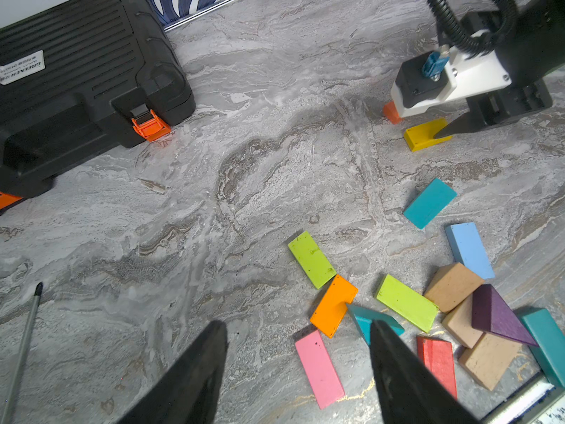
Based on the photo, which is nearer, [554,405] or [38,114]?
[554,405]

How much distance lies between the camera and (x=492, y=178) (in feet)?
0.96

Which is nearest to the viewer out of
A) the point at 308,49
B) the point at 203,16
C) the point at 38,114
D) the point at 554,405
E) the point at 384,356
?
the point at 384,356

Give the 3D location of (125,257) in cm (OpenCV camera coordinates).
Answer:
(-20.8, 5.6, 33.5)

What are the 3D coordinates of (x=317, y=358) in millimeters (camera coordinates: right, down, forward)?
(38, 144, 254)

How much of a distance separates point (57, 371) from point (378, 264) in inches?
15.57

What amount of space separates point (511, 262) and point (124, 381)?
463 mm

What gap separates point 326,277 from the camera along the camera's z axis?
0.906 ft

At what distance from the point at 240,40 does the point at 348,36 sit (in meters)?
0.20

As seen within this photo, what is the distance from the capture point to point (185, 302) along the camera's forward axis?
306mm

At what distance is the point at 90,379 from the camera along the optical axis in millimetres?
295

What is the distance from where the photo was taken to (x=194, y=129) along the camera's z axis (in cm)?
38.6

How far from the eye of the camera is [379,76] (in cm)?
36.9

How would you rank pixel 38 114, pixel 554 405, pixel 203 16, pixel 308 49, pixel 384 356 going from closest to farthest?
1. pixel 384 356
2. pixel 554 405
3. pixel 38 114
4. pixel 308 49
5. pixel 203 16

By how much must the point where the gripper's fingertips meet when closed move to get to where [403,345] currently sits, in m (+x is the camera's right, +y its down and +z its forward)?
(0.033, -0.005, -0.020)

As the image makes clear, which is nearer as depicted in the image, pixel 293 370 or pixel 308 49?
pixel 293 370

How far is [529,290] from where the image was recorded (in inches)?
9.92

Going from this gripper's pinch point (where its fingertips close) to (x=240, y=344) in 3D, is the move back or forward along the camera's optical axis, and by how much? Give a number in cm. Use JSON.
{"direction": "forward", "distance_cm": 18.5}

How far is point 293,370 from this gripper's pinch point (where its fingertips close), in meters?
0.20

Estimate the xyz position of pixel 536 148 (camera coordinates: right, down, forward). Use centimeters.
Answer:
(34.9, -8.1, 29.7)

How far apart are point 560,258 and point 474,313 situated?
0.438 ft

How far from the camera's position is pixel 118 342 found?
303 millimetres

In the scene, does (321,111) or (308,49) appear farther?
(308,49)

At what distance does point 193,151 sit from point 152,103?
0.256ft

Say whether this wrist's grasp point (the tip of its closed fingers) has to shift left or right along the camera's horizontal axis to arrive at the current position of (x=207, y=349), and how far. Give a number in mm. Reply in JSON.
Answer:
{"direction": "left", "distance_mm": 31}

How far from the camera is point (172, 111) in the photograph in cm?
36.0

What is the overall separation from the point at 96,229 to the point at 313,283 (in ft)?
1.02
